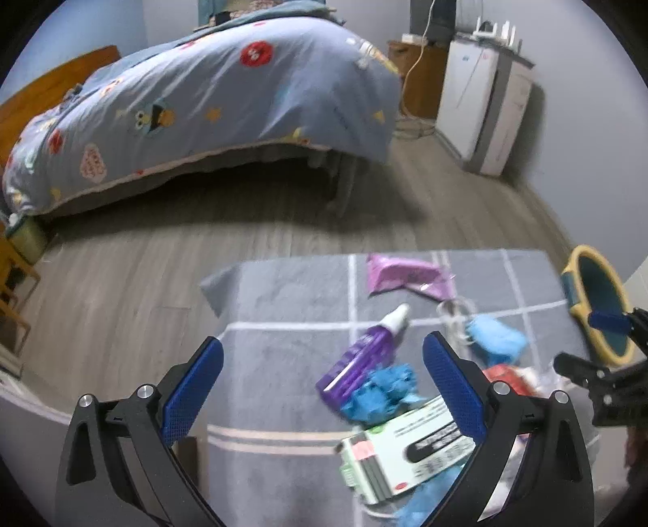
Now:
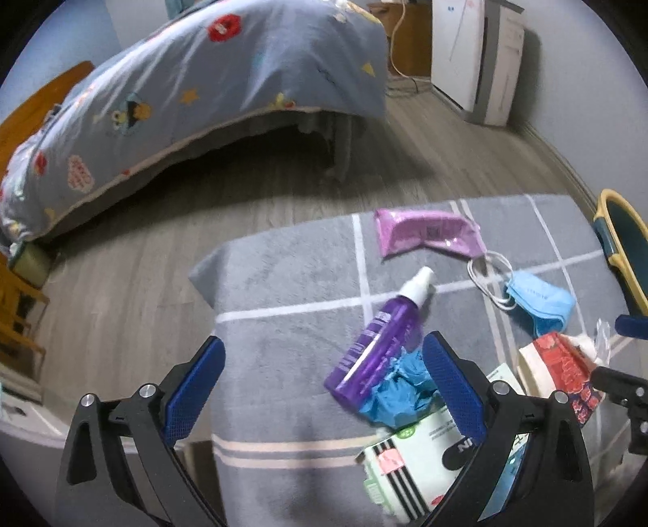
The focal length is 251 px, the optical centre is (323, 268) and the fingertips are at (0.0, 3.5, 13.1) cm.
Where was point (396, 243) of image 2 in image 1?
[382, 283]
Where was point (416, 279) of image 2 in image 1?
[394, 313]
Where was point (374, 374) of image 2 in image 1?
[354, 381]
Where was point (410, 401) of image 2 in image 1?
[381, 404]
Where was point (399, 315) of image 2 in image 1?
[378, 340]
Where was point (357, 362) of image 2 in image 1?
[342, 372]
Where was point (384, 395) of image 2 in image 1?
[361, 397]
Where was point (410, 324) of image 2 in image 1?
[386, 347]
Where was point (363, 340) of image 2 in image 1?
[348, 356]
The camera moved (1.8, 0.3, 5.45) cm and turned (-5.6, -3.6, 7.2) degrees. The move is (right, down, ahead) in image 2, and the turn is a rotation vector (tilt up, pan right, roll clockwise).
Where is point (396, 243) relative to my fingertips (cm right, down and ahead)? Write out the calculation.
Match in image 1: (382, 283)
Lens distortion: small
Without the rotation = (382, 283) rotated by (5.6, 3.6, -7.2) degrees = (399, 250)
Shift in y = 250 - 243 = 7 px, too small to triangulate
Estimated depth: about 22.4 cm
Right of the camera: about 6.7 cm
Down from the camera: about -2.3 cm
Offset = (right, down, depth) - fingertips = (6.7, -2.3, 22.4) - (0.0, 3.5, 13.1) = (6.7, -5.8, 9.3) cm
Would the fingertips close on that exact spot? no
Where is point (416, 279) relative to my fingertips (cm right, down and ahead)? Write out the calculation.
Match in image 1: (394, 313)
Lens distortion: small
Without the rotation = (394, 313) rotated by (5.6, 3.6, -7.2) degrees = (414, 278)
Shift in x = 414 - 416 = -2 px, too small to triangulate
Estimated depth: about 19.3 cm
Right of the camera: about 7.5 cm
Down from the camera: about 0.9 cm
Offset = (right, down, depth) - fingertips = (7.5, 0.9, 19.3) - (0.0, 3.5, 13.1) = (7.5, -2.6, 6.2) cm
Would the fingertips close on that exact spot? no
